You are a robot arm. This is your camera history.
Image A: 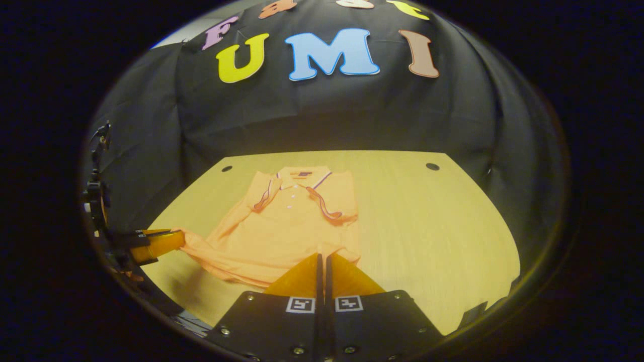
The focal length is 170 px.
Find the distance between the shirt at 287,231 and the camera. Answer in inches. 12.1 in
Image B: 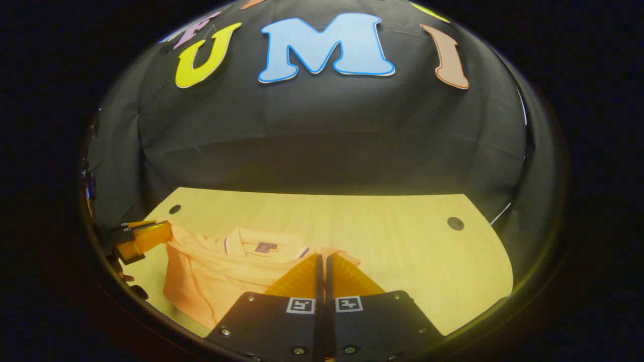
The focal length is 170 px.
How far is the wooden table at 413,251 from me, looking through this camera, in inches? 9.8 in
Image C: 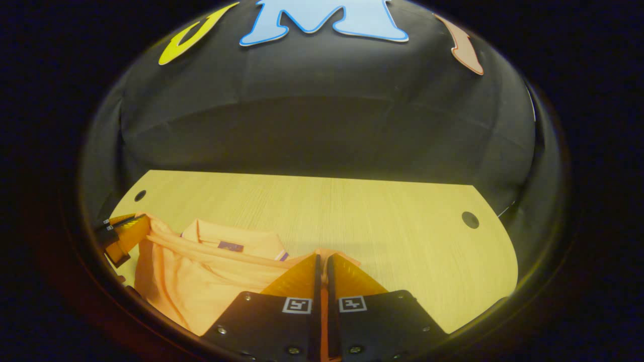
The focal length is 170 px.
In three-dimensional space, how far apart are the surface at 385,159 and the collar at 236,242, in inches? 12.6 in
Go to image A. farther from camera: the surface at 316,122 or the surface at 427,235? The surface at 316,122
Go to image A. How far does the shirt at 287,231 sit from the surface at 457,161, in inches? 31.5 in
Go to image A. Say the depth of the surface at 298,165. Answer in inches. 22.0 in
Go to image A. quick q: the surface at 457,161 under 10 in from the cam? No
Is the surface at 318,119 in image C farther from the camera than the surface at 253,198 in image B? No
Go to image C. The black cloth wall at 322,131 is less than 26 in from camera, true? Yes
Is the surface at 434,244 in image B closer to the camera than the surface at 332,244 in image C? No
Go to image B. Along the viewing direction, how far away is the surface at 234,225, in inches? 12.8 in
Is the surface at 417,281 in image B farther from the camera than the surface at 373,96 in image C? No
